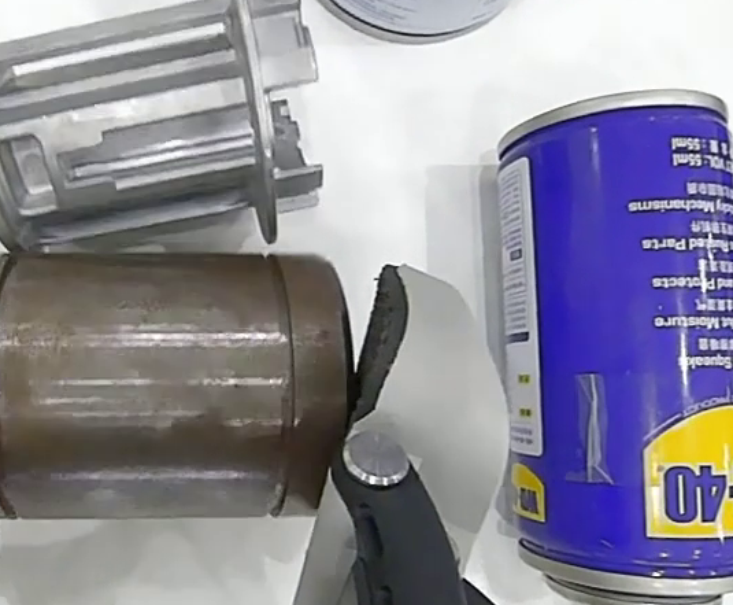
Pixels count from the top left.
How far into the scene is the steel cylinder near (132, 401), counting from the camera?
Measured from the camera, the steel cylinder near (132, 401) is 9.7 centimeters away.
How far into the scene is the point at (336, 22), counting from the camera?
Measured from the camera, the point at (336, 22) is 17.0 centimeters away.
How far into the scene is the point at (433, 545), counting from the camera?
Measured from the camera, the point at (433, 545) is 8.1 centimeters away.
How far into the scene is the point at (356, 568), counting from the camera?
Measured from the camera, the point at (356, 568) is 8.3 centimeters away.
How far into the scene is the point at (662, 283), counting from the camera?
Measured from the camera, the point at (662, 283) is 13.3 centimeters away.
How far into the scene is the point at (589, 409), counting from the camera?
Measured from the camera, the point at (589, 409) is 13.3 centimeters away.
